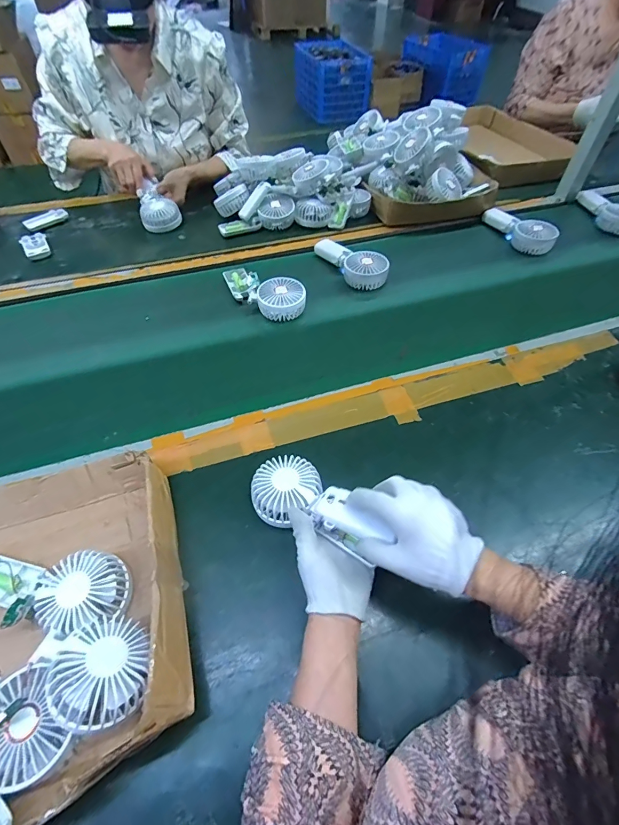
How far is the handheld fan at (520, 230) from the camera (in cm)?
91.7
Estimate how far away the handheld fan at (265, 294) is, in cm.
75.5
